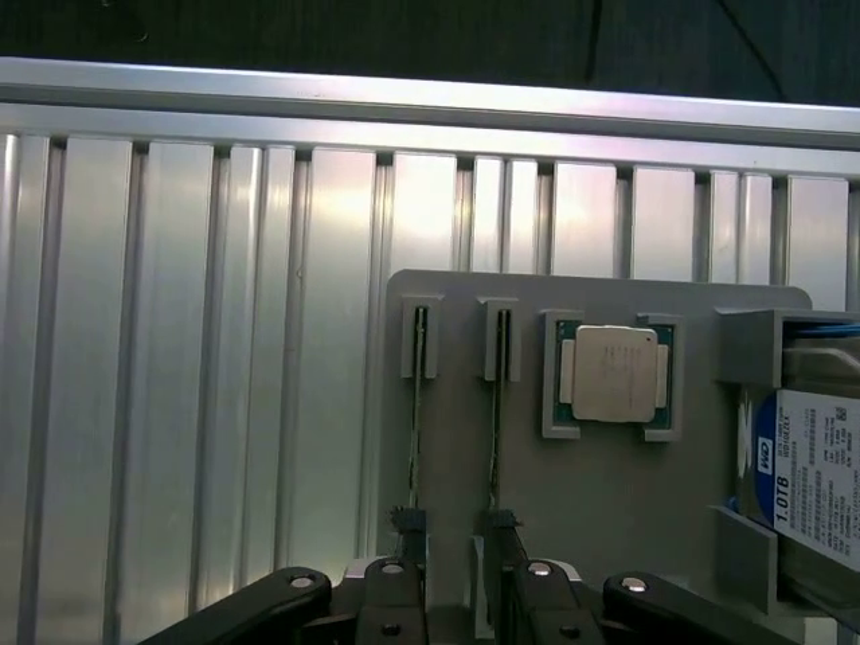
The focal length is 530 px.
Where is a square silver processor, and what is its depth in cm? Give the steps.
Position in the image: (616, 356)
Endpoints: (613, 421), (617, 327)
Size in the image = √((617 − 613)² + (421 − 327)²) = 94 px
Physical size ≈ 4.2 cm
Distance from the camera = focal length × physical size ÷ size in the image = 530 × 4.2 ÷ 94 = 23.7 cm
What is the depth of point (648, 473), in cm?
25.0
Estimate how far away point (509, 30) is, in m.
1.140
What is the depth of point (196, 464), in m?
0.253
